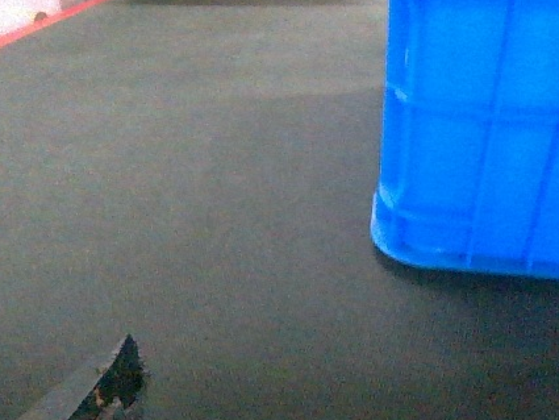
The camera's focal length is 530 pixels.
The spot at pixel (378, 236) or the spot at pixel (230, 195): which one is nearer the camera?
Options: the spot at pixel (230, 195) | the spot at pixel (378, 236)
the spot at pixel (378, 236)
What distance separates the spot at pixel (378, 236) from the dark matted tabletop at (147, 231)?
Options: 35.7 cm | 14.2 cm | 22.5 cm
14.2 cm
Can you measure the spot at pixel (450, 299) to the spot at pixel (94, 21)?
Options: 42.4 cm | 85.8 cm | 10.4 cm | 21.0 cm
85.8 cm
How far does the dark matted tabletop at (147, 231) lie from the point of view of this shot?
Options: 33.2 cm | 114.0 cm | 50.1 cm | 75.6 cm
33.2 cm
